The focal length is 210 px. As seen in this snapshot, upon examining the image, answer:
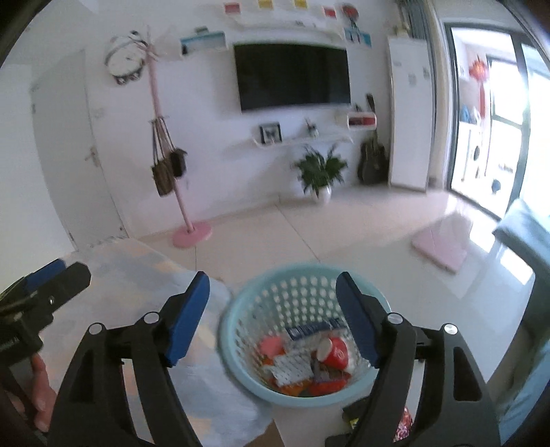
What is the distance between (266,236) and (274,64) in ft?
4.641

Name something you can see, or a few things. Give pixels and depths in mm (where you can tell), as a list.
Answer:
- pink packet [272,346]: 375 mm
- sofa [523,234]
- pink mat [443,244]: 687 mm
- white dotted bag [292,368]: 328 mm
- potted plant [320,175]: 1712 mm
- pink coat stand [191,234]: 1686 mm

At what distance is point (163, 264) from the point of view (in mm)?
323

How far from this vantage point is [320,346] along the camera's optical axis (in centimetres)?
35.8

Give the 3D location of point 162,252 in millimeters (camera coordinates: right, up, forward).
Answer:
(-922, -235, 1544)

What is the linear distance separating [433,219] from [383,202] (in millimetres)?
533

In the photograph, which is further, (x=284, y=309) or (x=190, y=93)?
(x=190, y=93)

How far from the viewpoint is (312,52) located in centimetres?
138.2

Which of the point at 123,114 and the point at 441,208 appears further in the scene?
the point at 441,208

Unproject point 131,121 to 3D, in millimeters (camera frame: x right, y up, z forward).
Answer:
(-1183, 840, 1292)

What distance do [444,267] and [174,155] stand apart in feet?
5.516

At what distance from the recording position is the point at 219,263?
1377 mm

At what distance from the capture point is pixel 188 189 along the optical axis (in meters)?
1.740

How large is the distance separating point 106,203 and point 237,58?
5.638 ft

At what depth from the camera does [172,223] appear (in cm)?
184.7

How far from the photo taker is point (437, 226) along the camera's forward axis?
2.654ft

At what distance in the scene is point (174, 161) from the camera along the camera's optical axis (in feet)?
4.470
